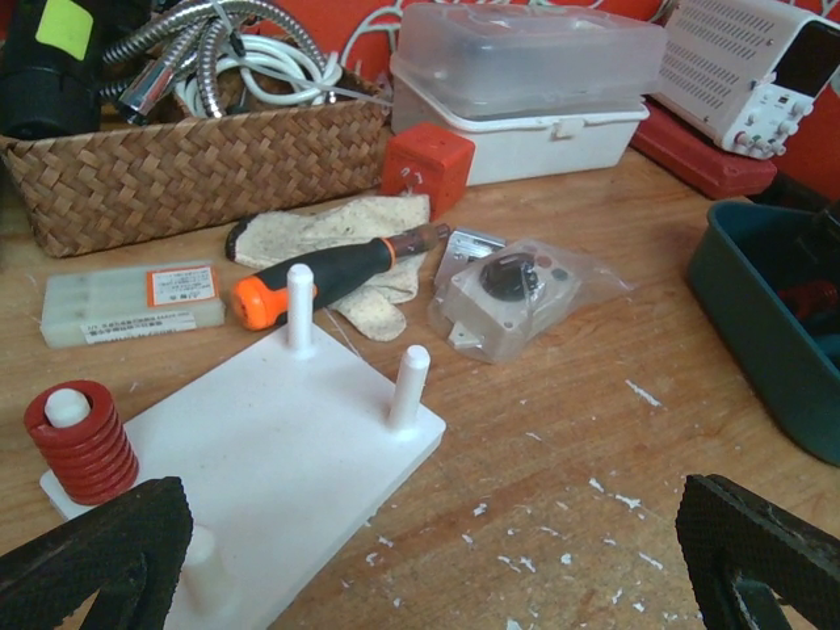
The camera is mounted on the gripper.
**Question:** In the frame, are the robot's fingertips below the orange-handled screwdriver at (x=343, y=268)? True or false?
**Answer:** true

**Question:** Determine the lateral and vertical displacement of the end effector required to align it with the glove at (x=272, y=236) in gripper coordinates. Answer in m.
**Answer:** 0.124 meters to the left / 0.039 meters down

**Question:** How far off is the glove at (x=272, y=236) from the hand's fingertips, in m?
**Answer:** about 0.335 meters

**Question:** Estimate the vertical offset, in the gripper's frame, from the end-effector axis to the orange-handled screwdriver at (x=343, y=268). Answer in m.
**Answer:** 0.044 meters down

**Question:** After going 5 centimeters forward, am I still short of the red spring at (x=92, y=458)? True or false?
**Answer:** true

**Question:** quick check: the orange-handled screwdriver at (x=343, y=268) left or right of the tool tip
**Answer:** left

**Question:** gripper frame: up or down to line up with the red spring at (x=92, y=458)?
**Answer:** down

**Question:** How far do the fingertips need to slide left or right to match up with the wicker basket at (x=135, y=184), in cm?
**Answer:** 19.8 centimeters to the left

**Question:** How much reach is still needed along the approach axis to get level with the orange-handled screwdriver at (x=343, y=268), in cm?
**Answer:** about 25.0 centimeters

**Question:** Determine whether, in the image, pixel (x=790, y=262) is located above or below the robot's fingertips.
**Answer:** above

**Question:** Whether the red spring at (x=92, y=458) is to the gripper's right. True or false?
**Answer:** false

